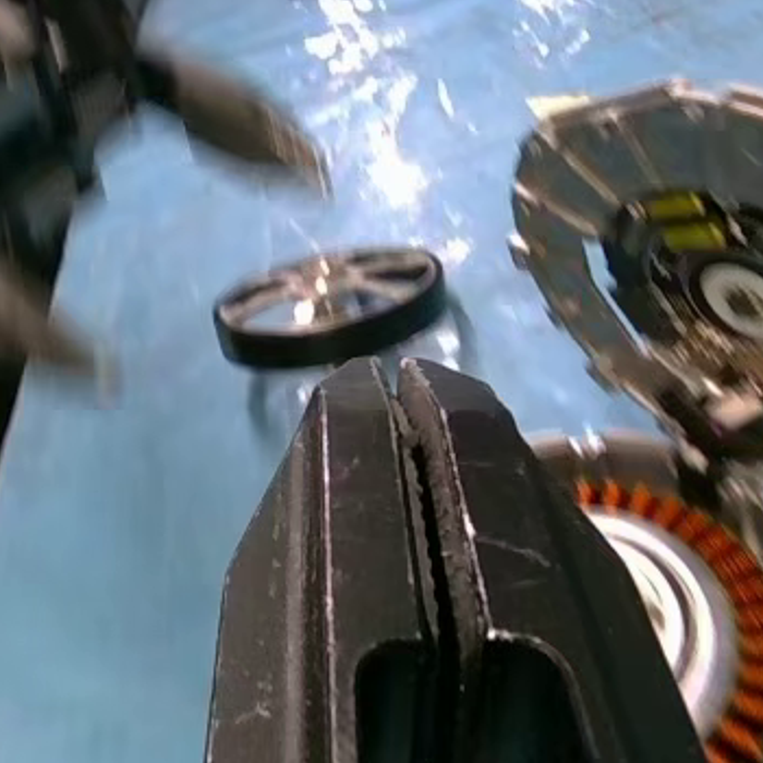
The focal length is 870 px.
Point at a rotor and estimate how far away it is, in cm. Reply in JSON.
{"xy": [325, 304], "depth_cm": 29.1}
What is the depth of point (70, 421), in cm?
34.3
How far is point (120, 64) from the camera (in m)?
0.245
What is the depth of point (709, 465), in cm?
17.7
